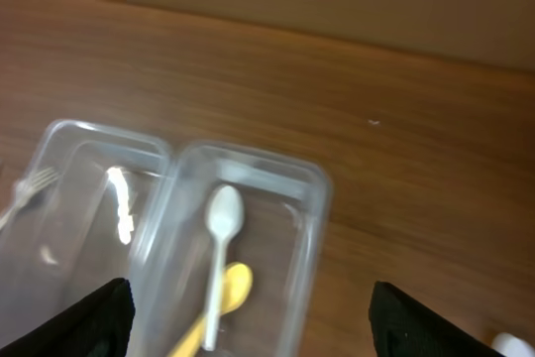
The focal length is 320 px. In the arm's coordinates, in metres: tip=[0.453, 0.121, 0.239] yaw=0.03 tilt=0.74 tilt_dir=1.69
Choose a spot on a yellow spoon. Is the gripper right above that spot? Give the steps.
Yellow spoon: pixel (237, 276)
Where the gripper would land: (270, 283)
Gap right in the image ≈ -0.033 m
Gap up in the image ≈ 0.006 m
Image right, in the arm's axes = (cos(yaw), sin(yaw)) = (cos(0.03), sin(0.03)) = (1.000, 0.030)
Image up, in the arm's axes = (-sin(yaw), cos(yaw)) = (-0.030, 1.000)
Move = gap right * image right + gap up * image up = -0.033 * (1.000, 0.030) + 0.006 * (-0.030, 1.000) = (-0.033, 0.005) m
Goal = tip + move = (0.453, 0.121) + (-0.033, 0.005) = (0.420, 0.126) m
Length of the move = sqrt((-0.033)^2 + 0.005^2) = 0.033 m
Lined up (within 0.02 m)? 0.033 >= 0.02, so no
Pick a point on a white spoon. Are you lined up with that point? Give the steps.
White spoon: pixel (224, 214)
Where the gripper would land: (270, 283)
Gap right in the image ≈ -0.049 m
Gap up in the image ≈ 0.069 m
Image right, in the arm's axes = (cos(yaw), sin(yaw)) = (cos(0.03), sin(0.03)) = (1.000, 0.030)
Image up, in the arm's axes = (-sin(yaw), cos(yaw)) = (-0.030, 1.000)
Move = gap right * image right + gap up * image up = -0.049 * (1.000, 0.030) + 0.069 * (-0.030, 1.000) = (-0.051, 0.068) m
Goal = tip + move = (0.453, 0.121) + (-0.051, 0.068) = (0.402, 0.189) m
Length of the move = sqrt((-0.051)^2 + 0.068^2) = 0.085 m
Lined up (within 0.02 m)? 0.085 >= 0.02, so no
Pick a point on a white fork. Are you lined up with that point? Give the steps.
White fork: pixel (28, 187)
Where the gripper would land: (270, 283)
Gap right in the image ≈ -0.301 m
Gap up in the image ≈ 0.108 m
Image right, in the arm's axes = (cos(yaw), sin(yaw)) = (cos(0.03), sin(0.03)) = (1.000, 0.030)
Image up, in the arm's axes = (-sin(yaw), cos(yaw)) = (-0.030, 1.000)
Move = gap right * image right + gap up * image up = -0.301 * (1.000, 0.030) + 0.108 * (-0.030, 1.000) = (-0.304, 0.099) m
Goal = tip + move = (0.453, 0.121) + (-0.304, 0.099) = (0.149, 0.220) m
Length of the move = sqrt((-0.304)^2 + 0.099^2) = 0.320 m
Lined up (within 0.02 m)? 0.320 >= 0.02, so no
